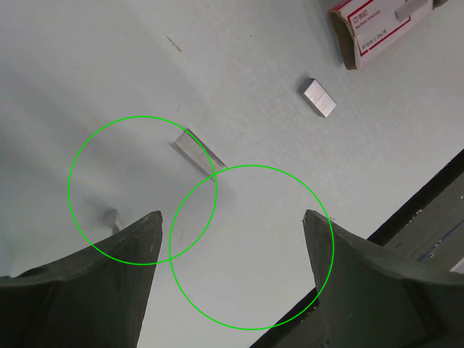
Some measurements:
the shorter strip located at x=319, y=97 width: 1.3cm.
